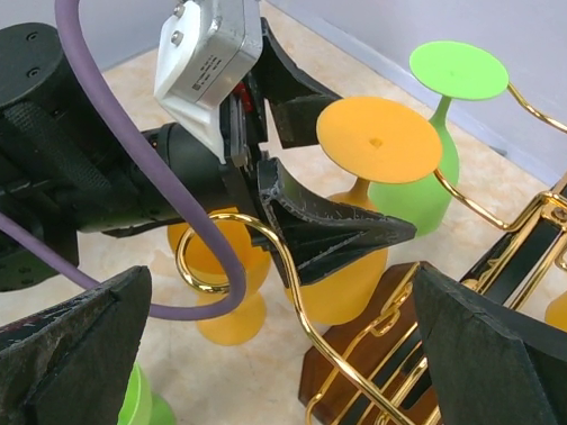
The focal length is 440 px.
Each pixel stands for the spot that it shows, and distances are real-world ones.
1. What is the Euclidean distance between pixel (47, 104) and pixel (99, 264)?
33.1cm
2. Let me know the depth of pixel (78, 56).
13.8cm
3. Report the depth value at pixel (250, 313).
44.5cm
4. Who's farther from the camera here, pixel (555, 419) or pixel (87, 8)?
pixel (87, 8)
